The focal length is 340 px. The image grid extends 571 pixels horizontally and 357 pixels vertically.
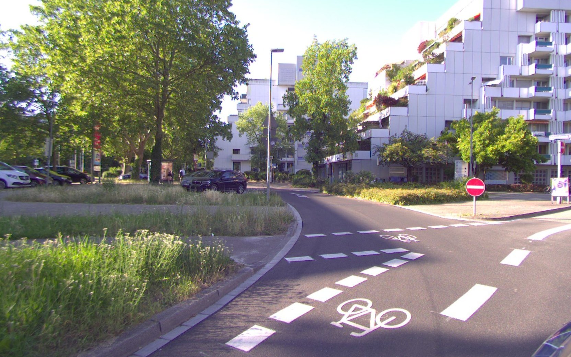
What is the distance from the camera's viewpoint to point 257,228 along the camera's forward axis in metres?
8.24

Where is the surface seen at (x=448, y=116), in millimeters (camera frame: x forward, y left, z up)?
(43737, -20822, 7584)

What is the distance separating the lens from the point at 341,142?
46.4 metres

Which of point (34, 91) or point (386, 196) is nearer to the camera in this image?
point (386, 196)

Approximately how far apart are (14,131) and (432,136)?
3822cm

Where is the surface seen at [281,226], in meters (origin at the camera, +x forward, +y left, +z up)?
(8.61, 0.09, -1.17)

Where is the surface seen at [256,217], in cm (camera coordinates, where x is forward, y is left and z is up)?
(889, 75, -99)

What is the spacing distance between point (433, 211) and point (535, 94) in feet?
138

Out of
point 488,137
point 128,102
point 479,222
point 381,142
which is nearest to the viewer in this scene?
point 479,222

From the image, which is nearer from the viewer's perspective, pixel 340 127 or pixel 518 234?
pixel 518 234

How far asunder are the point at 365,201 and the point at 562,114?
42.6 metres

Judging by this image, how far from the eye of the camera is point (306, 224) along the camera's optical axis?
31.8 ft

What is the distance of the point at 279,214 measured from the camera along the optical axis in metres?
9.47

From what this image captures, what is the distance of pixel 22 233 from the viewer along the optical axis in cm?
669

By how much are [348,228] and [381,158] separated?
36038 millimetres

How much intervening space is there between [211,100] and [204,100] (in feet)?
1.59

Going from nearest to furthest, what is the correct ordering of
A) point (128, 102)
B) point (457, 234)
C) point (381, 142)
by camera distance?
point (457, 234), point (128, 102), point (381, 142)

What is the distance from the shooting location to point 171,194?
15173 mm

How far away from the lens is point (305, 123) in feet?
128

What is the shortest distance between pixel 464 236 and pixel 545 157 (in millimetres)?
36377

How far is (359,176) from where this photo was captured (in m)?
24.1

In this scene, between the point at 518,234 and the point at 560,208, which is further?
the point at 560,208

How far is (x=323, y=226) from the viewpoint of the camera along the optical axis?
944 centimetres
